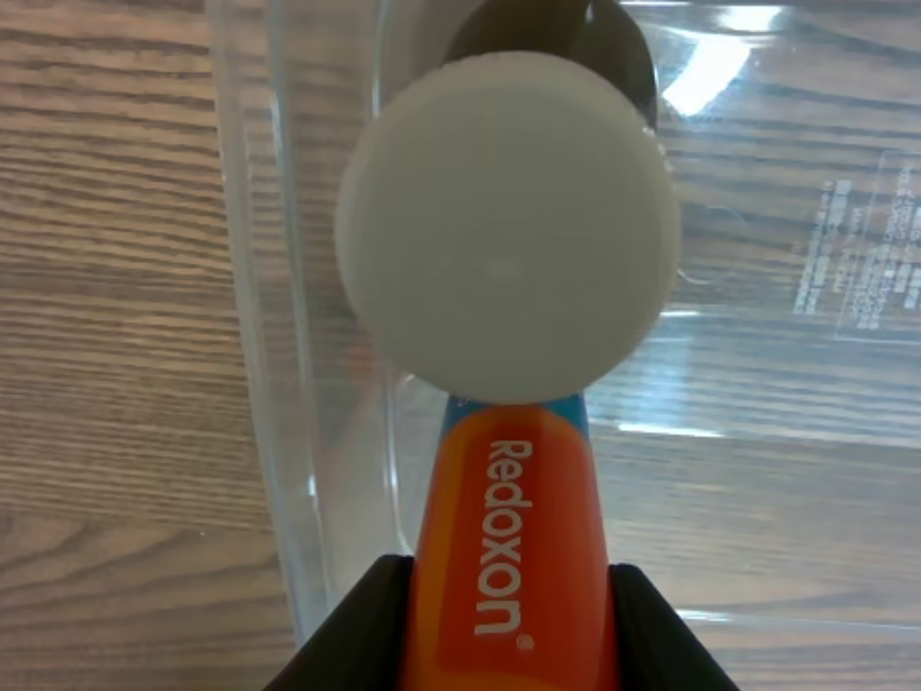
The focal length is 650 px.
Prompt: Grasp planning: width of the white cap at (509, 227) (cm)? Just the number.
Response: 2.9

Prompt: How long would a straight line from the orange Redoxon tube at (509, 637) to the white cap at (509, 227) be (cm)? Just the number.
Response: 4.3

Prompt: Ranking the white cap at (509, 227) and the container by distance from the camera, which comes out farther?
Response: container

